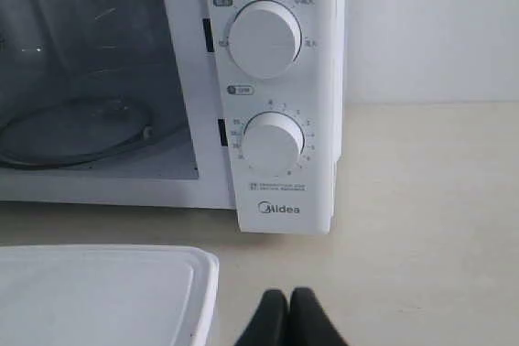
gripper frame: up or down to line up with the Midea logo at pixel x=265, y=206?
down
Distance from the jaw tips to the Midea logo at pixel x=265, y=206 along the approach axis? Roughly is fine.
25 centimetres
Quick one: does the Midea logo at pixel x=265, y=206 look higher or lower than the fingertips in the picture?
higher
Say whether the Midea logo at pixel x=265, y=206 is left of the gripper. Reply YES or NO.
YES
